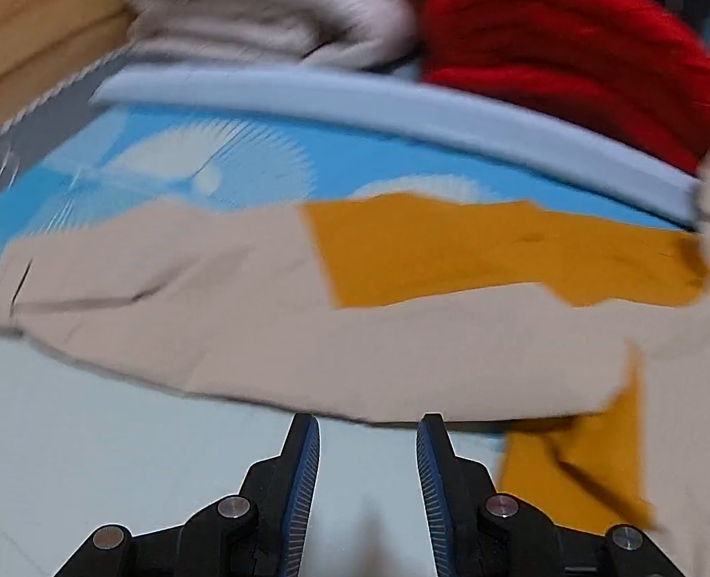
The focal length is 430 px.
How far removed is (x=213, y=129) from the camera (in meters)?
0.501

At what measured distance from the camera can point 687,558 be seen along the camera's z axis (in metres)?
0.180

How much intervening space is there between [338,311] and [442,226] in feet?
0.420

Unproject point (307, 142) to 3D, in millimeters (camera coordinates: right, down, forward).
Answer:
(-58, -175, 487)

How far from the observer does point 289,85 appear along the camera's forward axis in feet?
1.734

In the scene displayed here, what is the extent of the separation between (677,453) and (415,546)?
213 mm

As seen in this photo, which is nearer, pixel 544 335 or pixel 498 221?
pixel 544 335

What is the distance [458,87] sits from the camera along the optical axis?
22.69 inches

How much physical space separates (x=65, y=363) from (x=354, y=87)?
1.540ft

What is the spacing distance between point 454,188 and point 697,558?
0.418 metres

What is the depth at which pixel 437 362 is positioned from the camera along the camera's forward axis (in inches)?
10.82

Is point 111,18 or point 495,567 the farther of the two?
point 111,18

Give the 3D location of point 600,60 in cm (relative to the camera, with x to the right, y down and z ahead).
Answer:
(34.9, -33.9, 47.6)

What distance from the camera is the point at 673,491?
0.214m

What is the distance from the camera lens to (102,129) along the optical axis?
50.4 cm

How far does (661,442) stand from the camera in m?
0.239

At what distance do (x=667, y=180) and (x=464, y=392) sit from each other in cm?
52.8

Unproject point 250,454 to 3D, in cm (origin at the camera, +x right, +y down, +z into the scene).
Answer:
(-6.6, 10.2, 24.4)

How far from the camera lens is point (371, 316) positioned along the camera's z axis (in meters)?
0.307

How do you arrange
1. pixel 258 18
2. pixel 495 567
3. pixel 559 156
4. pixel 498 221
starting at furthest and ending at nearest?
pixel 258 18 → pixel 559 156 → pixel 498 221 → pixel 495 567

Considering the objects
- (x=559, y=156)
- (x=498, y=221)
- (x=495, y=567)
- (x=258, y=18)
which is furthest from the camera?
(x=258, y=18)

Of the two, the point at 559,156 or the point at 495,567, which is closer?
the point at 495,567

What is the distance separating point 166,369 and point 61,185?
324 millimetres
